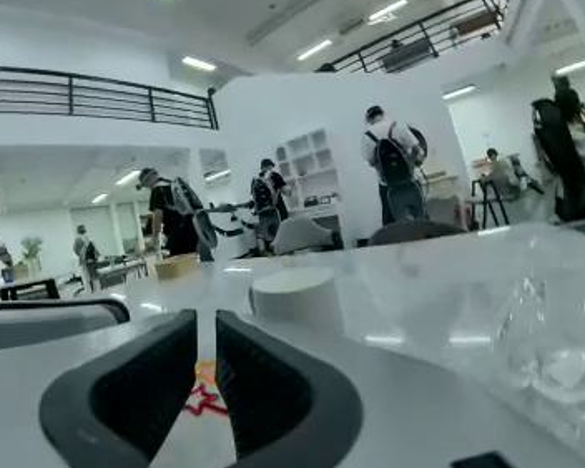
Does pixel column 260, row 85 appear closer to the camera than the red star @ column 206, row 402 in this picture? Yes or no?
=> no
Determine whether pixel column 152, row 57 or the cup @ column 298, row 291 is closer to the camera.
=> the cup @ column 298, row 291
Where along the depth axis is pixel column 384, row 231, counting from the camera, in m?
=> 1.261 metres
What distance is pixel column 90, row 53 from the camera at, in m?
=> 2.572 metres
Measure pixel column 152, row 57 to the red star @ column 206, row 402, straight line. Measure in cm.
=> 555.1 centimetres
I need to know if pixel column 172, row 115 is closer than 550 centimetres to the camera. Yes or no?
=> yes
